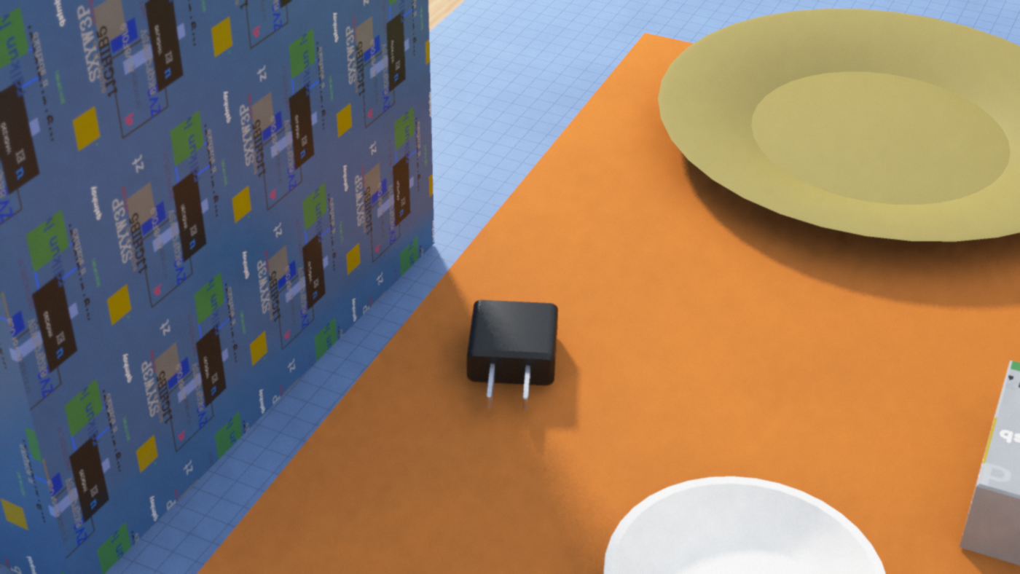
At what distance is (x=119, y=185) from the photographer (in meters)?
0.42

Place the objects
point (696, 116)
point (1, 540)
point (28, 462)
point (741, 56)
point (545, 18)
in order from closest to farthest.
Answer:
point (28, 462) → point (1, 540) → point (696, 116) → point (741, 56) → point (545, 18)

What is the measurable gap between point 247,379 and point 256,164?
7.9 cm

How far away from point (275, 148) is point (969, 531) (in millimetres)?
254

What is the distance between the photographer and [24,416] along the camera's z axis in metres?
0.41

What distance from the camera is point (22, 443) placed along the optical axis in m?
0.42

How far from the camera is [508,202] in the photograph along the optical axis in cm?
63.7

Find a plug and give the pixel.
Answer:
(512, 344)

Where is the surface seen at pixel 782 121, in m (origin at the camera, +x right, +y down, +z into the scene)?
(0.125, -0.076, 0.685)

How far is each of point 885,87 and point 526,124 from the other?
174 mm

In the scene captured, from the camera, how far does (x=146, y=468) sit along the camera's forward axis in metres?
0.47

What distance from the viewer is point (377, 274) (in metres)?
0.57

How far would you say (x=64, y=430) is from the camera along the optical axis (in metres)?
0.43

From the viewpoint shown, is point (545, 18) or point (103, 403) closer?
point (103, 403)

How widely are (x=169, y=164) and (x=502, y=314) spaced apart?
15.7cm

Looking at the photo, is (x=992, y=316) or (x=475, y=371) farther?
(x=992, y=316)

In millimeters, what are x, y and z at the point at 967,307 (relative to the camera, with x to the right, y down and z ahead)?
(178, 8, 582)

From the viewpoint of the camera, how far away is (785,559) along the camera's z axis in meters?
0.47
